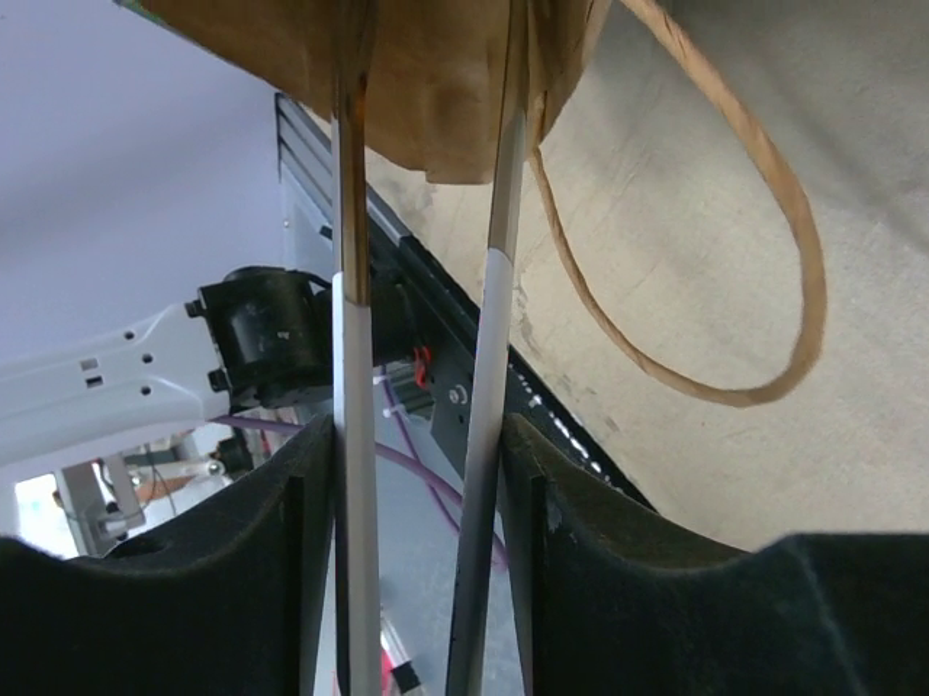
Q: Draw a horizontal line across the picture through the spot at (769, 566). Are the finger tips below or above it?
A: Above
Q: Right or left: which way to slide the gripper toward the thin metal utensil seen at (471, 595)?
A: Right
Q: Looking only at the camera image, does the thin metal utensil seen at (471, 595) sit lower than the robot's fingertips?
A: Yes
